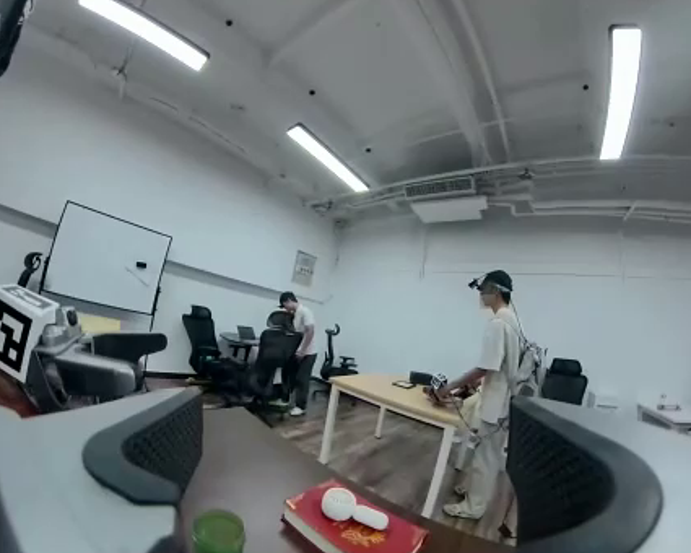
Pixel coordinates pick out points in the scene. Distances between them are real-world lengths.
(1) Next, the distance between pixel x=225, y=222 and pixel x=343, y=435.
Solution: About 10.0 feet
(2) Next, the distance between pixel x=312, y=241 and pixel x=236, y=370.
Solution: About 8.7 feet
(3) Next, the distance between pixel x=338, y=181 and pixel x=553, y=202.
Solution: About 9.9 feet
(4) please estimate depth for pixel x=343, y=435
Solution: About 7.9 feet
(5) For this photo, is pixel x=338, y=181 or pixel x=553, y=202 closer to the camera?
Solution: Pixel x=553, y=202
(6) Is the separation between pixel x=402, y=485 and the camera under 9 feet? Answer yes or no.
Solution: Yes
